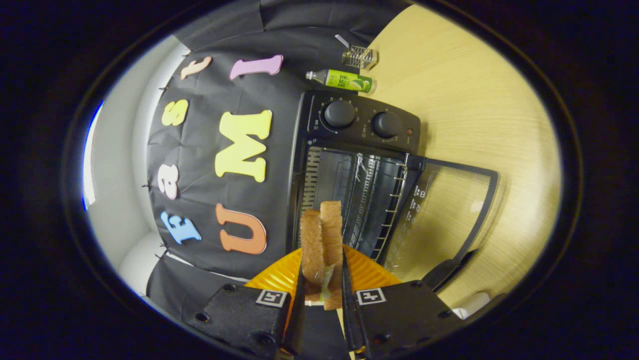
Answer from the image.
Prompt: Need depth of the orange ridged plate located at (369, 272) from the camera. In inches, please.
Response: about 3.3 in

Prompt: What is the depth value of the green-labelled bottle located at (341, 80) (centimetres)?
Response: about 34.7 cm

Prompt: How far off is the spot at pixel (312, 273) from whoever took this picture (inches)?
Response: about 3.4 in

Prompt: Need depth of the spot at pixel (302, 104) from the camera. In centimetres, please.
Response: about 16.8 cm

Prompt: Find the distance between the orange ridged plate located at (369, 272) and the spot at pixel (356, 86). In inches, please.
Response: about 18.3 in

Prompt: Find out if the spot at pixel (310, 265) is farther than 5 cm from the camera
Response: yes

